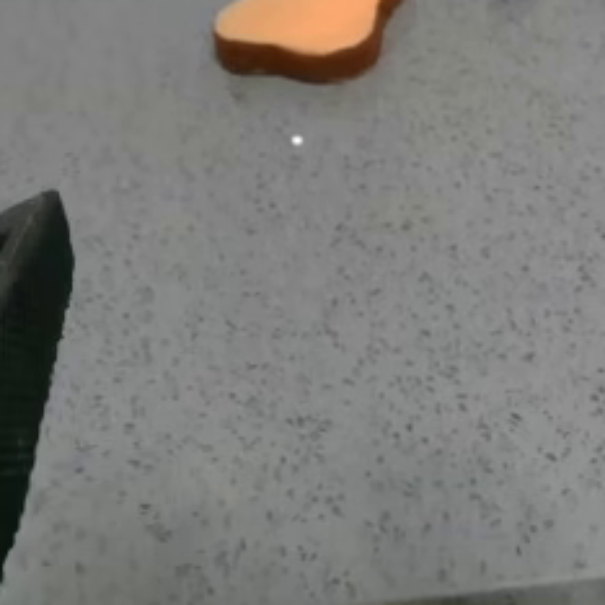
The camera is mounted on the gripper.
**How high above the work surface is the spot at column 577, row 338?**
0 mm

